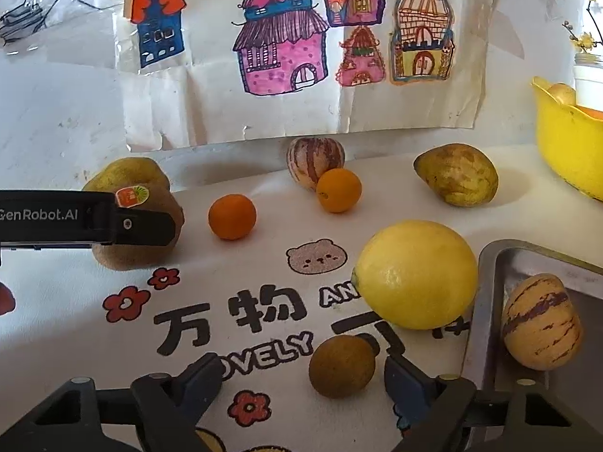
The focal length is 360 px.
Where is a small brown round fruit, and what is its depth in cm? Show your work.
Location: (342, 366)
Endpoints: (308, 368), (376, 365)
Apparent span = √((376 − 308)² + (368 − 365)²) = 68 px
Real span ≈ 2.9 cm
Depth = focal length × real span ÷ apparent span = 360 × 2.9 ÷ 68 = 15.4 cm
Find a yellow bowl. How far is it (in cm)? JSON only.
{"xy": [594, 160], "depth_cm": 26.0}
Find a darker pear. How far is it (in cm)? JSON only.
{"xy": [456, 175], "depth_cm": 25.0}
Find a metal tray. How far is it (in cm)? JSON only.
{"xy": [536, 249], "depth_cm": 21.4}
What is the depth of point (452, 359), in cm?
16.8
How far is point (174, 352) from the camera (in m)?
0.175
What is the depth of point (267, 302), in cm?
20.2
